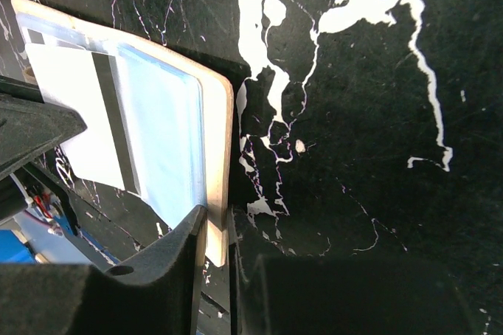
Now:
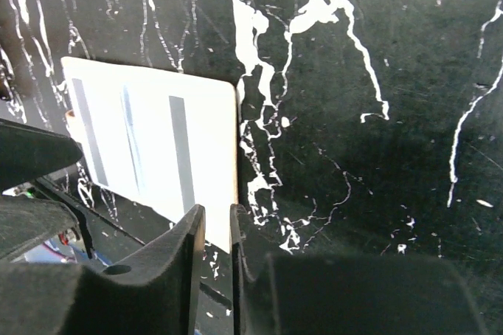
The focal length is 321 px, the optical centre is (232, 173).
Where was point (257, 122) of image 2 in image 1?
[263, 139]
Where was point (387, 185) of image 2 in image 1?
[429, 246]
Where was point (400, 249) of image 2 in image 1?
hidden
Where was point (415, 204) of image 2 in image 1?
[464, 273]
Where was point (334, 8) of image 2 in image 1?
[392, 3]
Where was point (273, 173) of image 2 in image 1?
[279, 200]
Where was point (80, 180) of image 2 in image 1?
[58, 159]
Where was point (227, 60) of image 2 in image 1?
[226, 56]
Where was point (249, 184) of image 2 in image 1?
[249, 206]
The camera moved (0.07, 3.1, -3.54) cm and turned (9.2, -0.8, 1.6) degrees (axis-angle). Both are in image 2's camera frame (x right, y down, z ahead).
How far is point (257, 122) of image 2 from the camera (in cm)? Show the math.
Match in image 1: (263, 139)
Lens distortion: small
With the camera's turn undone = (263, 139) rotated by (-9.2, 0.8, -1.6) degrees = (267, 190)
Parallax in y = 190 - 122 = 68 px
Pixels from centre = 190 - 173 = 17 px
Depth = (focal length × move down - pixels from centre × move ahead) / parallax = (321 × 3.1 - 17 × (-3.54)) / 68 = (995.1 - (-60.18)) / 68 = 1055.28 / 68 = 15.5 cm
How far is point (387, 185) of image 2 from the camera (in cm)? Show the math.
Match in image 1: (429, 246)
Lens distortion: small
With the camera's turn undone = (429, 246) rotated by (-9.2, 0.8, -1.6) degrees = (448, 298)
Parallax in y = 298 - 185 = 113 px
Pixels from centre = 298 - 173 = 125 px
Depth = (focal length × move down - pixels from centre × move ahead) / parallax = (321 × 3.1 - 125 × (-3.54)) / 113 = (995.1 - (-442.5)) / 113 = 1437.6 / 113 = 12.7 cm
